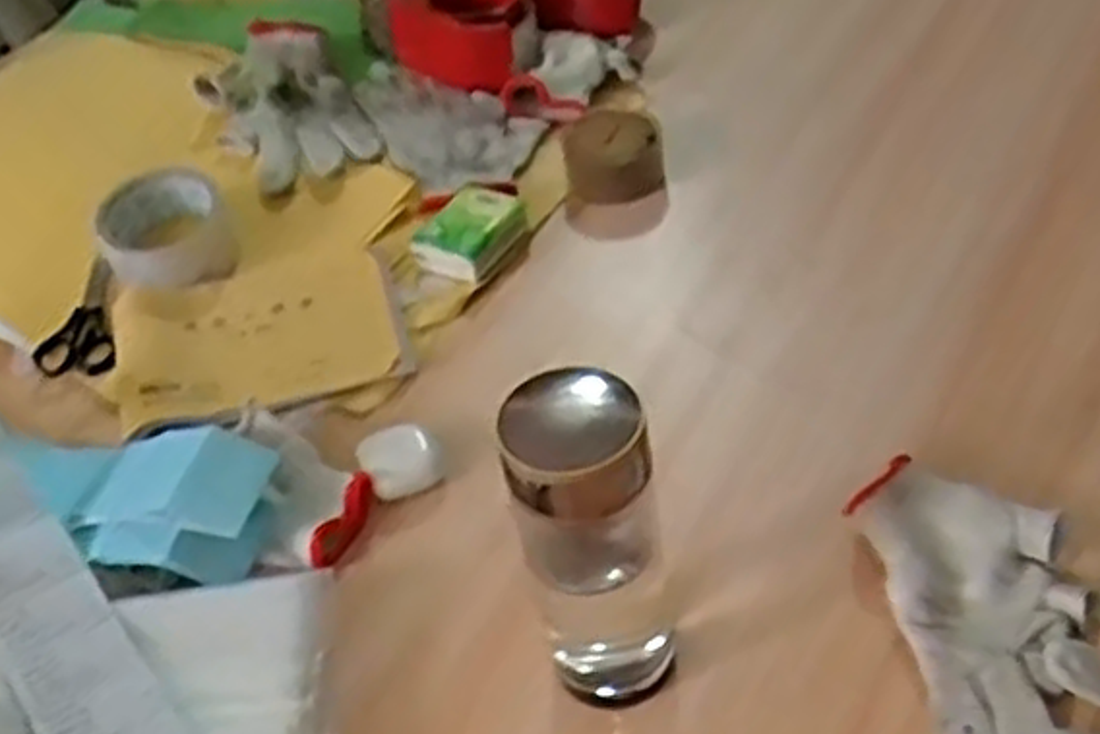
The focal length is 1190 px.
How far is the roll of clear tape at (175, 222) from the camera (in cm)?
83.9
